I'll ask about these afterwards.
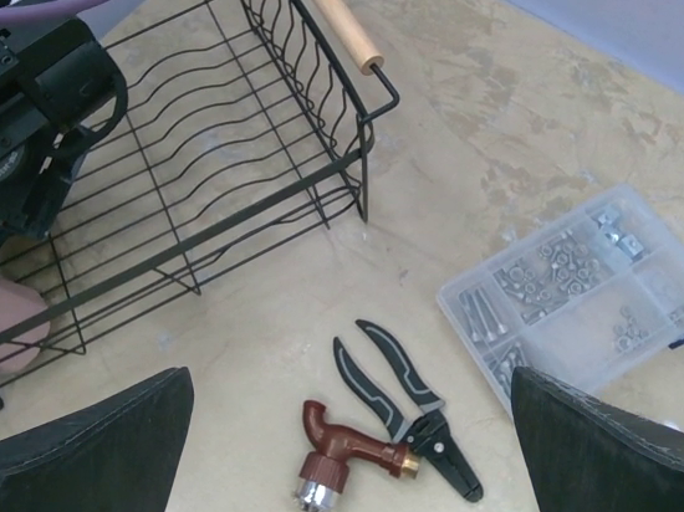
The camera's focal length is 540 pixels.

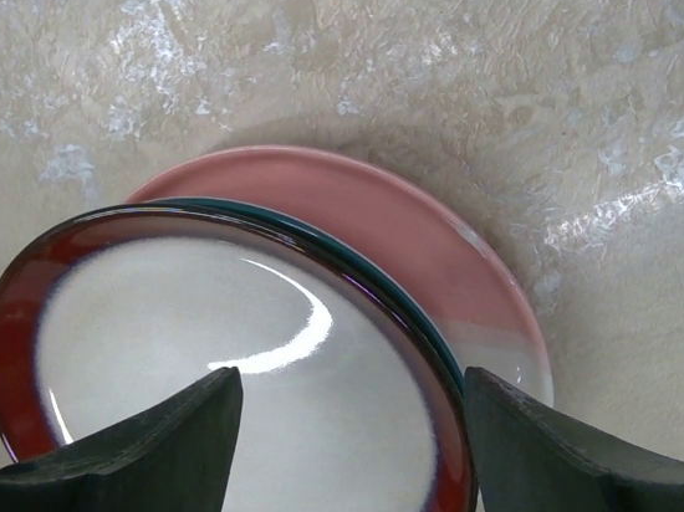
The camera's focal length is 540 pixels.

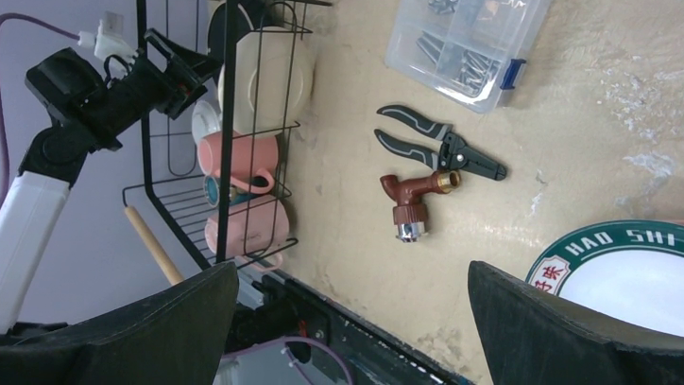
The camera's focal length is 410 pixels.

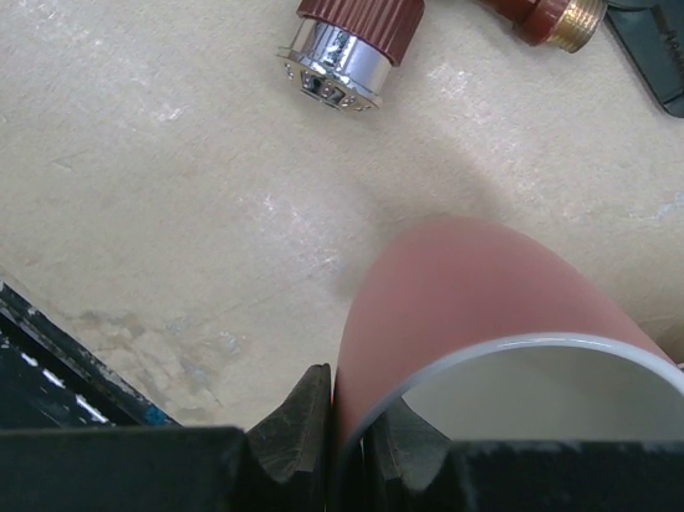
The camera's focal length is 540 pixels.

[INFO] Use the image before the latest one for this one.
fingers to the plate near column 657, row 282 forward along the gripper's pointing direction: 7.5 centimeters
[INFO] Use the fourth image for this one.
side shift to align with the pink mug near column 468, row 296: right: 2.5 centimeters
